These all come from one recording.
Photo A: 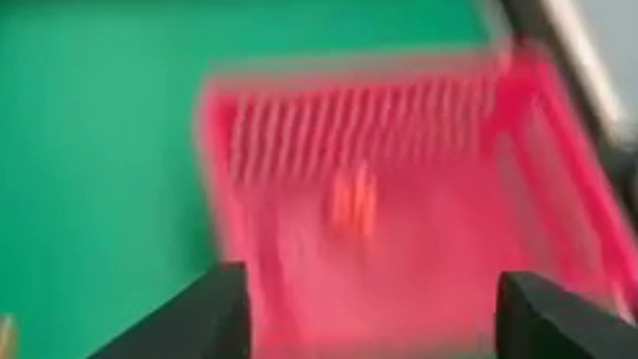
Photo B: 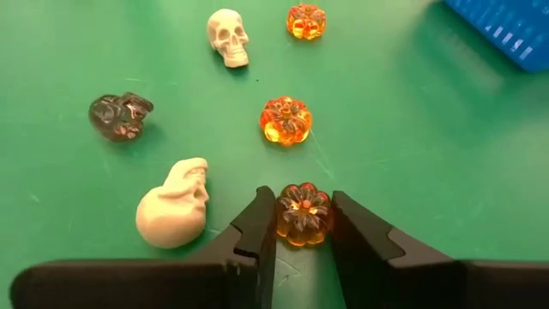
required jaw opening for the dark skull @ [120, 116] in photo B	2.1cm
